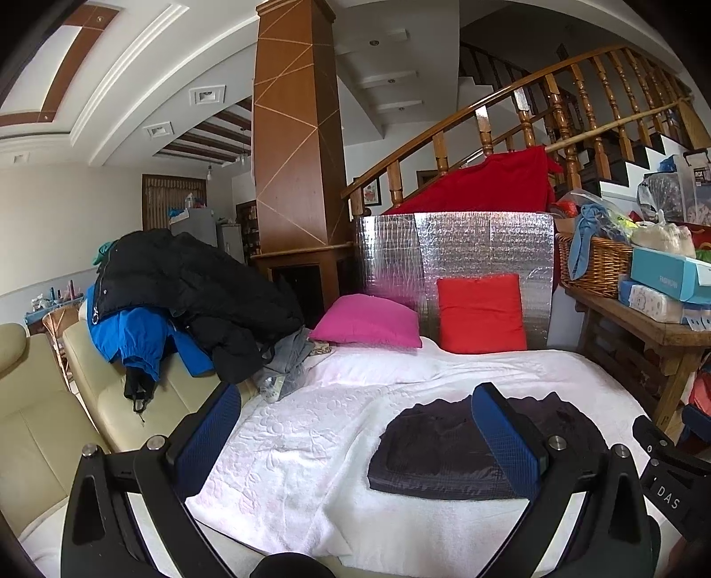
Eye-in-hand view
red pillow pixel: (x=480, y=311)
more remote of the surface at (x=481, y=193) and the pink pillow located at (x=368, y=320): the surface at (x=481, y=193)
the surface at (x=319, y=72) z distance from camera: 104.5 centimeters
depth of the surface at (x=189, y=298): 65.7 centimeters
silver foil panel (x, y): (x=453, y=253)
